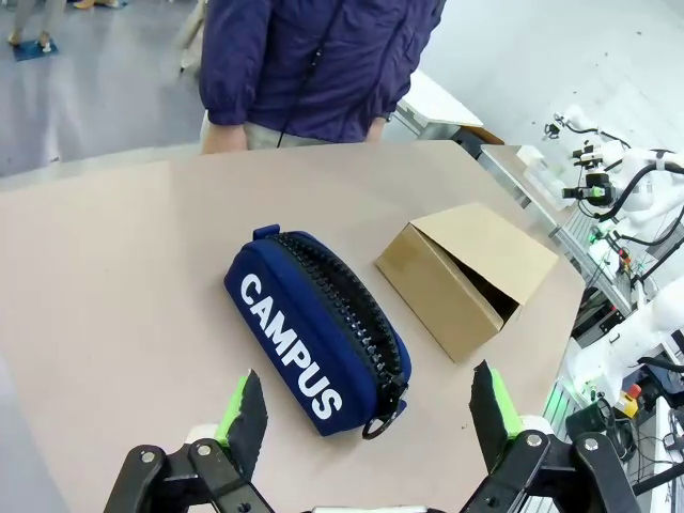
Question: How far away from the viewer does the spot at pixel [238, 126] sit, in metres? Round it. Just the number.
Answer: 0.64

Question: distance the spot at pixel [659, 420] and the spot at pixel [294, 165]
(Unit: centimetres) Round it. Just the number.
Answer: 125

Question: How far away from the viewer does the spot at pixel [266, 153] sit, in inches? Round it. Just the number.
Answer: 24

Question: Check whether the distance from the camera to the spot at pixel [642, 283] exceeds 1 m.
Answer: Yes

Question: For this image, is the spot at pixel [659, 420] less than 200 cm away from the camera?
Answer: Yes

